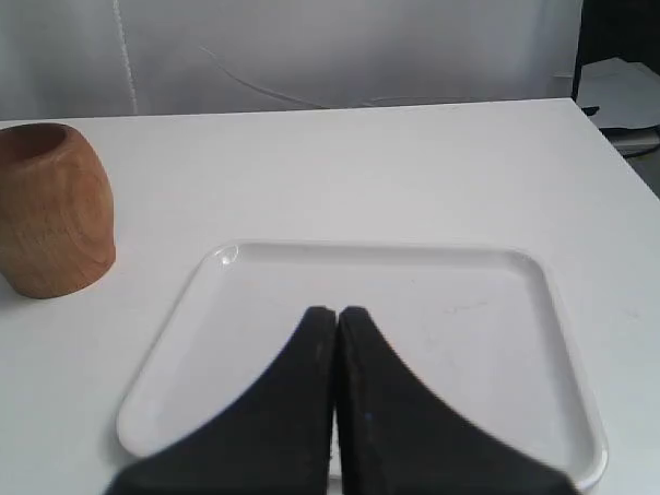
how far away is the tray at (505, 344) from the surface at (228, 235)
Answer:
25.3 cm
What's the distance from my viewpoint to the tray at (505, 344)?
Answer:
35.8 cm
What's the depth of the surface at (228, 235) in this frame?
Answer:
48.5 cm
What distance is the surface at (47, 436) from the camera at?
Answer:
32.3 cm
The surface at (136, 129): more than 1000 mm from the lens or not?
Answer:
no
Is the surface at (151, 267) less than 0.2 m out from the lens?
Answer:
no
